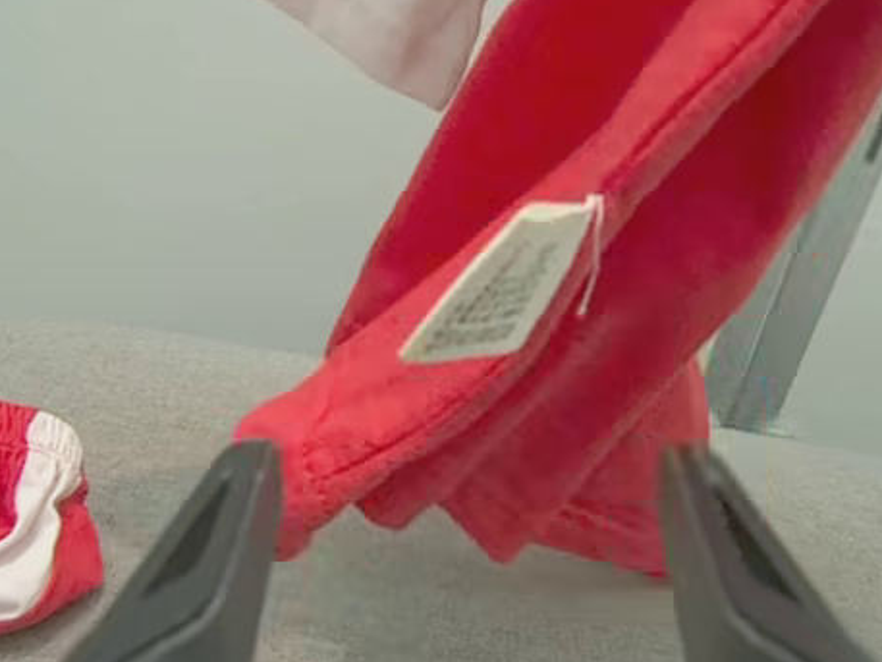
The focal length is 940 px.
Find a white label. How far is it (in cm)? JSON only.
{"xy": [481, 321], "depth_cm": 13.5}
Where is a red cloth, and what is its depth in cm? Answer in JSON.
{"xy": [697, 45], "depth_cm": 12.1}
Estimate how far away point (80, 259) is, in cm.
76.0
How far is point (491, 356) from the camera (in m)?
0.139
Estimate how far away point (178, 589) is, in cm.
8.1
